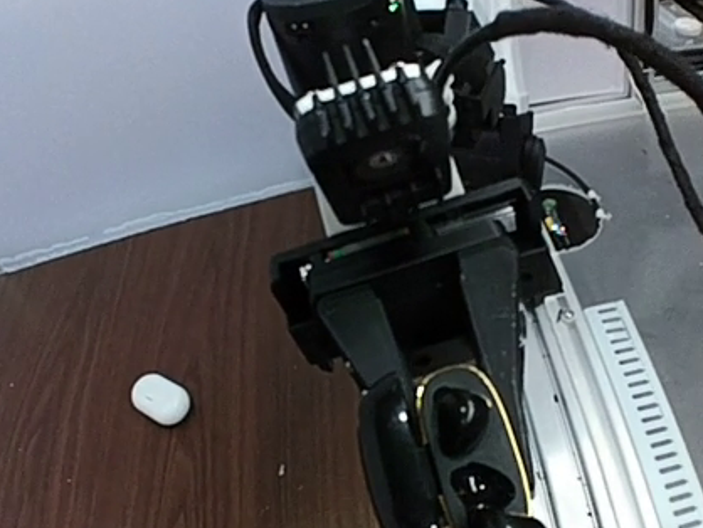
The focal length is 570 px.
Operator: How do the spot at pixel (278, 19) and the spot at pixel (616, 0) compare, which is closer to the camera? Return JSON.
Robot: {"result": "spot at pixel (278, 19)"}
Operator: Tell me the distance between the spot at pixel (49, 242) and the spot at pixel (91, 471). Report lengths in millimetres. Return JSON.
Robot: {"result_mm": 452}
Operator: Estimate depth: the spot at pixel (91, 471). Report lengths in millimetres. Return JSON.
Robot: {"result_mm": 474}
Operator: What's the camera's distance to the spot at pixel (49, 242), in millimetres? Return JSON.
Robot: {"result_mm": 795}
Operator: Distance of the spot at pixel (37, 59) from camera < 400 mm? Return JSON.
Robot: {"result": false}
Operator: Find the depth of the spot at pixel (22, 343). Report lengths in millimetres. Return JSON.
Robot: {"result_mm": 629}
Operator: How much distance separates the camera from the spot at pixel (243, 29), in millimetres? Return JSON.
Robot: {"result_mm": 603}
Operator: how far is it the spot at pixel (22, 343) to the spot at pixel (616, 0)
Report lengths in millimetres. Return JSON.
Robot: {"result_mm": 844}
